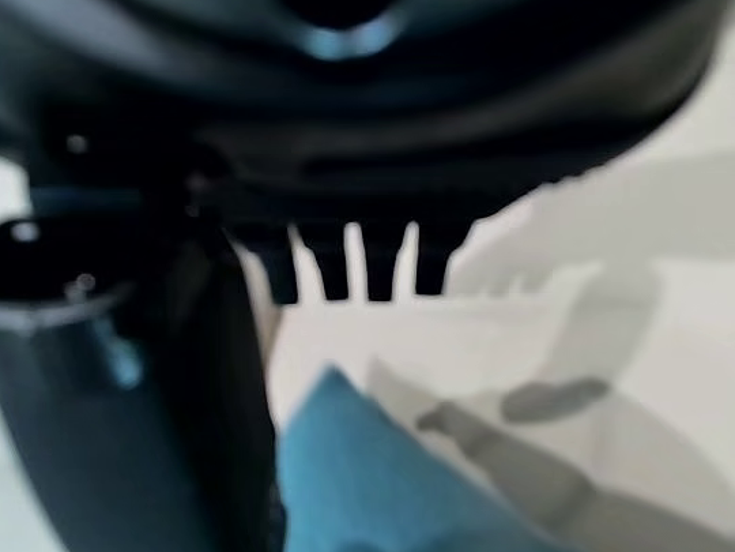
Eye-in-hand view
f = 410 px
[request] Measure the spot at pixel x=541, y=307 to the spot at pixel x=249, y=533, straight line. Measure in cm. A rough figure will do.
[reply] 25
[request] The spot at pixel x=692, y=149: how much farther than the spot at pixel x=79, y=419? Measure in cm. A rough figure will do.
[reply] 18
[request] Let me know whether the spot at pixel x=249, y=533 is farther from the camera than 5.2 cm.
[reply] yep
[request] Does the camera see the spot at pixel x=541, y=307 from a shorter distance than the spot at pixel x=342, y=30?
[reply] nope
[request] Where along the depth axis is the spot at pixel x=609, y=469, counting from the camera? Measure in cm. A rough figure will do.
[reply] 23
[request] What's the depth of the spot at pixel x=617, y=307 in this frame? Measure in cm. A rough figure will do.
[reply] 26
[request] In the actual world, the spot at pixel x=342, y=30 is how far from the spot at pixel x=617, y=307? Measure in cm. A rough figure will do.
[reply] 27
